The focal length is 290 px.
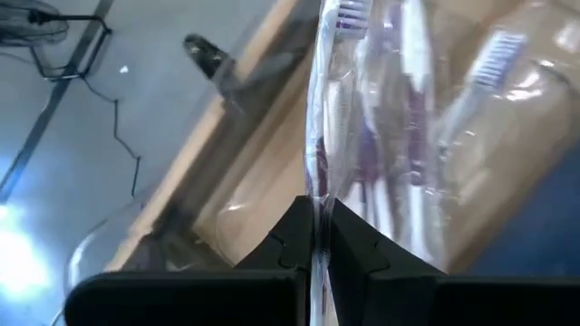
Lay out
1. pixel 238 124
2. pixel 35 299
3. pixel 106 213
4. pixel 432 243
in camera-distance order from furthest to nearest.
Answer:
pixel 35 299
pixel 106 213
pixel 238 124
pixel 432 243

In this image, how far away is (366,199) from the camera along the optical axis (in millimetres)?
167

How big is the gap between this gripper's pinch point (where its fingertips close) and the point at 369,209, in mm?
66

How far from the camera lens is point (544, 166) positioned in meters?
0.162

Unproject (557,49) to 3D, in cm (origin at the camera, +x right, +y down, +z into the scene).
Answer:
(15.3, -6.7, 16.7)

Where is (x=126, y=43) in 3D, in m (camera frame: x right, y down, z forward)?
(-0.769, -0.566, 1.349)

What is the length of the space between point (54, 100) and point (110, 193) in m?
0.598

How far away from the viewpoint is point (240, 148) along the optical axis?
221 millimetres

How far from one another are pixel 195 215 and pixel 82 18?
168.0 centimetres

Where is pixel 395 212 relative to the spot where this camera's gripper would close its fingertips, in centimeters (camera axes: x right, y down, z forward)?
(4.9, 0.7, 5.7)

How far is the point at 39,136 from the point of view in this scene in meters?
1.505

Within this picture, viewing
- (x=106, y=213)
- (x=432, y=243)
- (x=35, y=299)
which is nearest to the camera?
(x=432, y=243)

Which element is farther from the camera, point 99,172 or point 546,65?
point 99,172

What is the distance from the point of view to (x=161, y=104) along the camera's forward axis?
4.199ft

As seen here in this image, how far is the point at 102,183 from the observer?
1373 millimetres

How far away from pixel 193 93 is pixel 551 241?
125.6 centimetres

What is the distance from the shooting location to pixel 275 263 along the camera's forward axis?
61 millimetres

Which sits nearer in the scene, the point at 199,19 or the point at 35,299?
the point at 199,19

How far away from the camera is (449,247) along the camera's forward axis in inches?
6.79

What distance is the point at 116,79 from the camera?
136.4cm

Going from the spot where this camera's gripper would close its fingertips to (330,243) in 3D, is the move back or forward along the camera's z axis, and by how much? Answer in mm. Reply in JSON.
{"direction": "back", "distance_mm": 24}

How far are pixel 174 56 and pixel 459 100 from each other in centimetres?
132.7

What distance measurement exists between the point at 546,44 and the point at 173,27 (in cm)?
139.9

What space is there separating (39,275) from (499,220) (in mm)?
2026

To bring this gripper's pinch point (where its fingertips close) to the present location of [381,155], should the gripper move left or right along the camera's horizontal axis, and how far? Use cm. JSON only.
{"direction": "right", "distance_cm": 4.2}

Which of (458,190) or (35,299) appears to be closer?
(458,190)

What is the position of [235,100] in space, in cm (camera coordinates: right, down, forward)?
(-3.9, -4.5, 20.3)
